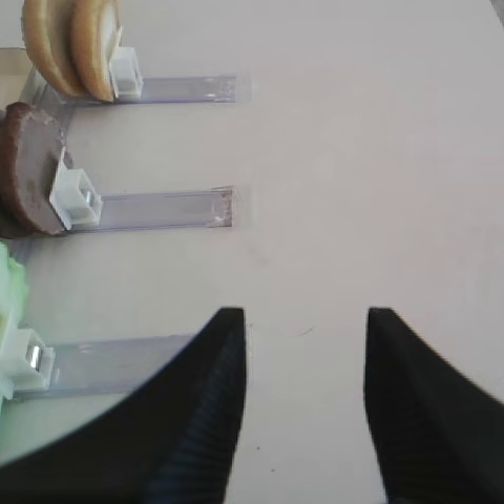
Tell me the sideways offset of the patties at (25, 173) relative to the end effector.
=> 6.9 in left
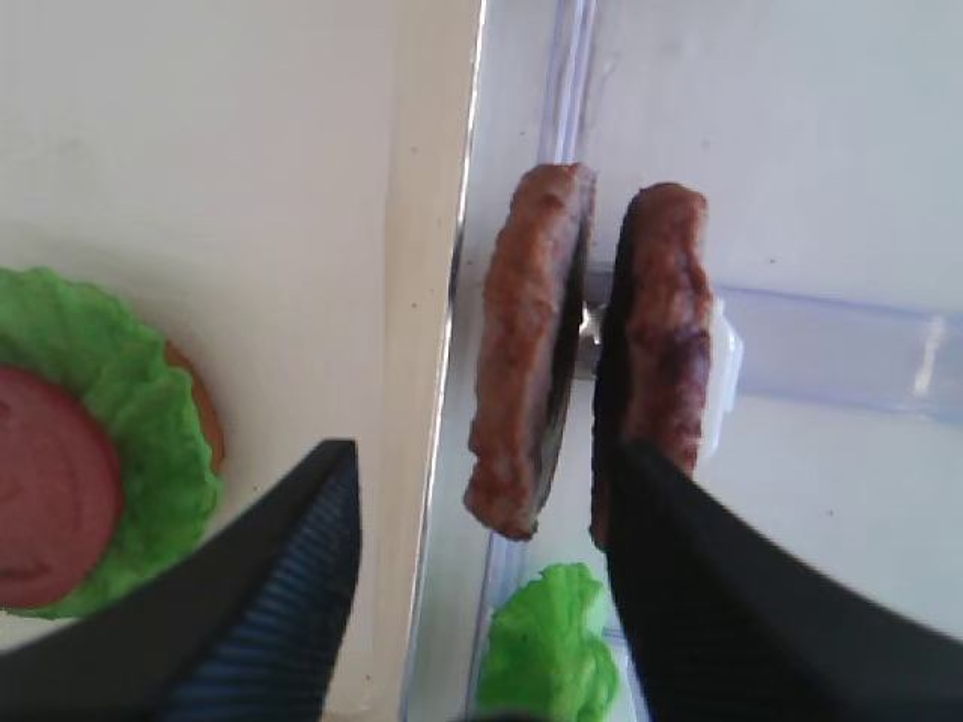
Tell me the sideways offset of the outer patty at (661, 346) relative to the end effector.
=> 1.3 in right
